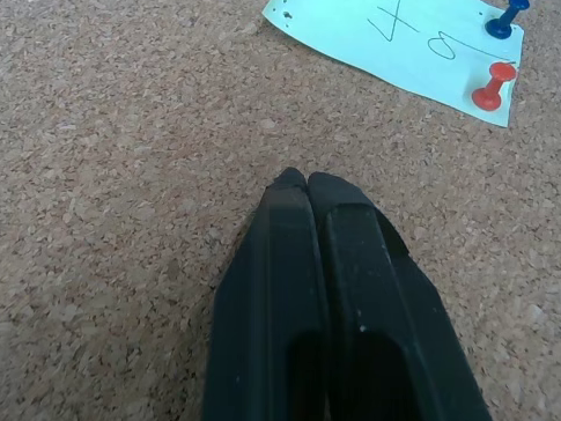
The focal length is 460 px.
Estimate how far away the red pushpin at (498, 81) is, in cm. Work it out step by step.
Physical size ≈ 1.4 cm
Edges: (480, 107), (510, 64)
Size in the image = √((510 - 480)² + (107 - 64)²) = 52 px
Depth = focal length · physical size / size in the image = 460 · 1.4 / 52 = 12.4 cm
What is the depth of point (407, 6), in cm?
14.9
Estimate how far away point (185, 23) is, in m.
0.14
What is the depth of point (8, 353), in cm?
8.3
